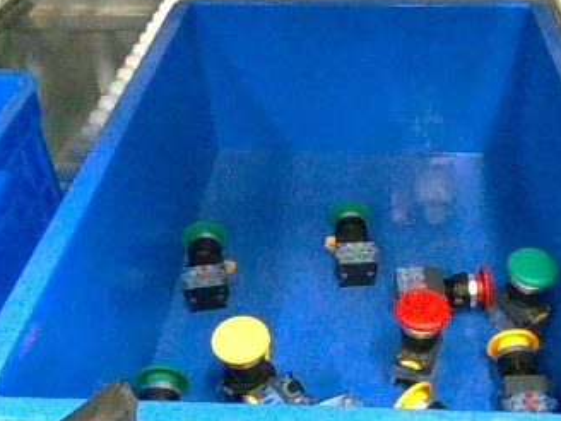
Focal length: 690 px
Would a robot be mistaken if it reported that the green button at (531, 267) appears right of the red-capped button at (421, 310) in the camera image?
a: yes
b: no
b

Seen from the wrist camera, should the robot steer its gripper left or right to approach the red-capped button at (421, 310)?
a: right
b: left
a

Is it false that the green button at (531, 267) sits right of the photo's centre?
a: yes
b: no
b

